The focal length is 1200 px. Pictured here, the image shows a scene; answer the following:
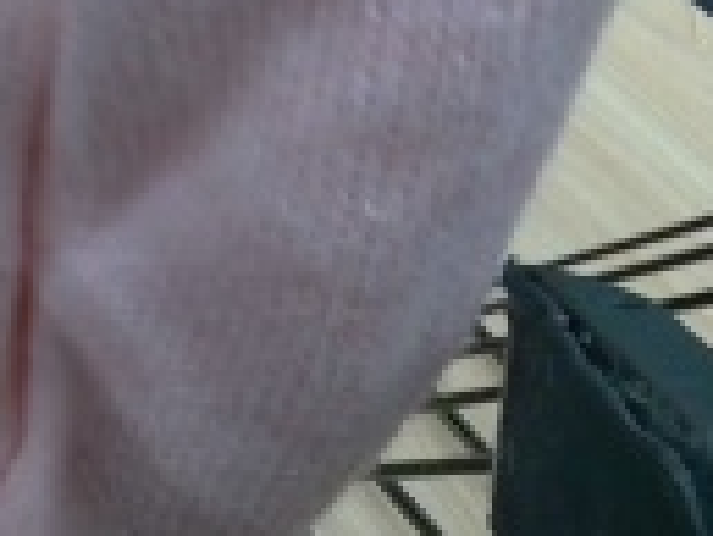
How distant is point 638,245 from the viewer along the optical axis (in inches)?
16.92

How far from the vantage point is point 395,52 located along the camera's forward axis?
0.083 metres

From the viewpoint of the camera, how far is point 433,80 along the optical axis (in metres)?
0.085

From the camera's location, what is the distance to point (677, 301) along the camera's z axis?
421mm

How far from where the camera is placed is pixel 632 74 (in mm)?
492

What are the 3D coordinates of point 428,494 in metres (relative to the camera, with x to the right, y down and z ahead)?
(0.019, 0.067, 0.360)

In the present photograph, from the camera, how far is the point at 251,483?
12.5 centimetres

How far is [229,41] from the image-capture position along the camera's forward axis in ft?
0.295

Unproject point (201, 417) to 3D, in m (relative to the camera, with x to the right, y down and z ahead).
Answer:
(-0.016, 0.015, 0.122)

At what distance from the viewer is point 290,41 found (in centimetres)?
8.5

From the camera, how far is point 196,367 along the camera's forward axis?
11.9 cm

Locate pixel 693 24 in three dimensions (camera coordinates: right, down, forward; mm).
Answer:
(133, -98, 519)
